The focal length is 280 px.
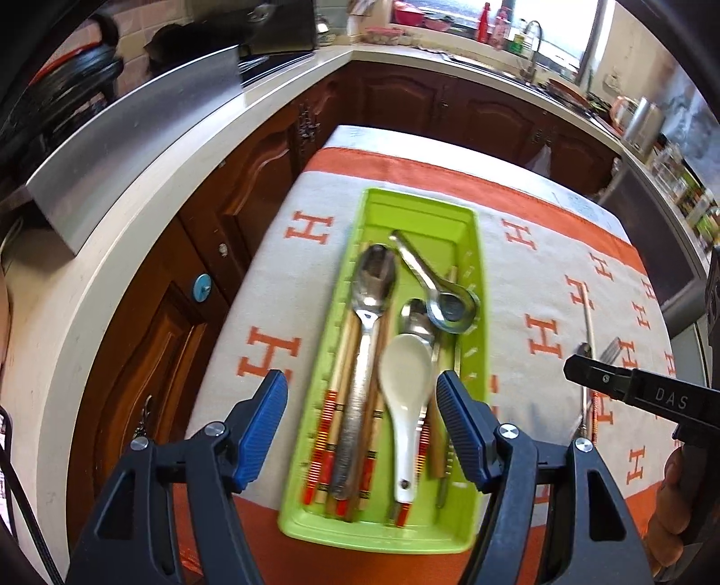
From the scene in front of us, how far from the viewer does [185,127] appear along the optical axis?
0.760 ft

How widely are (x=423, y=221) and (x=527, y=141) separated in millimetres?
860

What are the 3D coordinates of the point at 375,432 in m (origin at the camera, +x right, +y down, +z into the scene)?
(0.012, 0.091, 0.185)

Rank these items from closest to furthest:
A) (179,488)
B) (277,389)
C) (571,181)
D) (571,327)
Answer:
1. (277,389)
2. (179,488)
3. (571,327)
4. (571,181)

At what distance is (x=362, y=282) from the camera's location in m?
0.23

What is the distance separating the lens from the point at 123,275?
6.43 inches

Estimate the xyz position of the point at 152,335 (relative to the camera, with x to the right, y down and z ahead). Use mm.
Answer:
(-228, 33, 244)

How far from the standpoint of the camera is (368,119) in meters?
0.82

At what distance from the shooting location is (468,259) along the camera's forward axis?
0.818ft

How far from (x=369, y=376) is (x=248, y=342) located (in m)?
0.10

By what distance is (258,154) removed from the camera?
1.250 ft

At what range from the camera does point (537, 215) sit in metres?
0.34

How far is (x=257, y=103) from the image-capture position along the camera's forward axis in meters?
0.28

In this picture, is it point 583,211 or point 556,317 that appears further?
point 583,211

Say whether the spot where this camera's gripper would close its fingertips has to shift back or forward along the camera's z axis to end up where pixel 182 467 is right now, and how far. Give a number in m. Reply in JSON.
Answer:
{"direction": "back", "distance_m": 0.071}

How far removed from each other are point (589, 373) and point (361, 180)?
1.078ft

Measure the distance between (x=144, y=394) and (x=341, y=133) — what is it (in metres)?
0.49

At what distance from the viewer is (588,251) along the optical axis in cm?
31.8

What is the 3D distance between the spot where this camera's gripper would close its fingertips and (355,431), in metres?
0.08

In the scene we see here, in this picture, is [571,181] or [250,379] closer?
[250,379]

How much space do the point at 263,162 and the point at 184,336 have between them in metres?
0.31

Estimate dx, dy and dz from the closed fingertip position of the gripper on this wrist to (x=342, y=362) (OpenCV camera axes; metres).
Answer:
(-0.012, 0.009, 0.080)

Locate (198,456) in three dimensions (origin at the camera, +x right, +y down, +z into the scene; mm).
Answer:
(-45, 43, 60)

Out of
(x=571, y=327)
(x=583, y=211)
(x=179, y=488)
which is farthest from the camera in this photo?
(x=583, y=211)

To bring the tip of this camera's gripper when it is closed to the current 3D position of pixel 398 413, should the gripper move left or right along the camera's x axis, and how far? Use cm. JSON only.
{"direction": "right", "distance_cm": 2.9}

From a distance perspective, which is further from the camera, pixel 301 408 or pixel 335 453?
pixel 301 408

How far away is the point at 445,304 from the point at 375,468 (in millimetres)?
141
